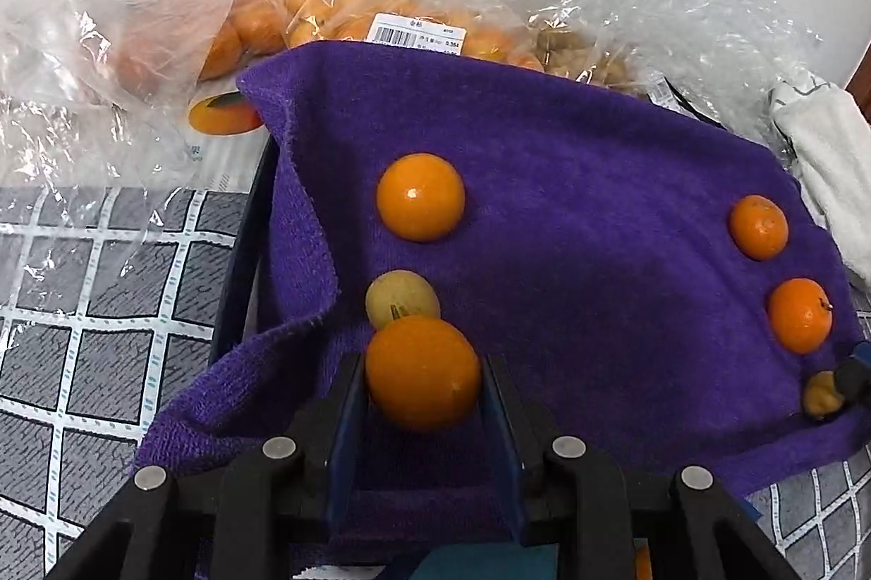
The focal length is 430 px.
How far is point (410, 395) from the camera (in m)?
0.106
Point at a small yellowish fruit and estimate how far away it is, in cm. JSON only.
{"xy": [402, 297], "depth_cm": 13.4}
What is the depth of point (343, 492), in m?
0.075
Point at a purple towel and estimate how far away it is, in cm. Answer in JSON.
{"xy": [606, 259], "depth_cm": 18.7}
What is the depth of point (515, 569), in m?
0.109
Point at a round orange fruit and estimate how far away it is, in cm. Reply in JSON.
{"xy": [421, 371], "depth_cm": 10.7}
